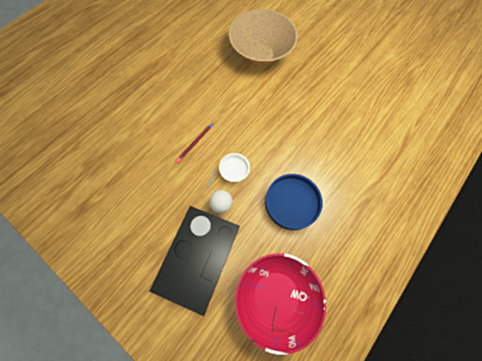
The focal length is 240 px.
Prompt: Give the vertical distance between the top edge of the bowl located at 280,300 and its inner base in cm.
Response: About 3.8 cm

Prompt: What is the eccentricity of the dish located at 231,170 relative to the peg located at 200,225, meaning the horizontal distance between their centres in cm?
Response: About 12.0 cm

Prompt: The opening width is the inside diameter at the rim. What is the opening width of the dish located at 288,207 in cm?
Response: About 9.1 cm

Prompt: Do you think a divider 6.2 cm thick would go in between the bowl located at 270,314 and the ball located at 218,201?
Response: Yes

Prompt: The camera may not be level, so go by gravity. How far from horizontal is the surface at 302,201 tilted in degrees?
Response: About 0°

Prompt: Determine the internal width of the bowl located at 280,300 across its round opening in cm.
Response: About 12.5 cm

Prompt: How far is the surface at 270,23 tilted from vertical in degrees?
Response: About 39°

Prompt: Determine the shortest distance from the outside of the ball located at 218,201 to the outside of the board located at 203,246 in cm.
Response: About 0.7 cm

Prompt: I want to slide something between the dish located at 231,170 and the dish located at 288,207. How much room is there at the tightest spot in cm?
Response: About 4.5 cm

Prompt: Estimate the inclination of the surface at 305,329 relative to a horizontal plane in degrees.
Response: About 56°

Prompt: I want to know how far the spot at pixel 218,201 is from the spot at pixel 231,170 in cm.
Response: About 7.8 cm

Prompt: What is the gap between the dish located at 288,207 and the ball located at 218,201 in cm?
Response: About 5.8 cm

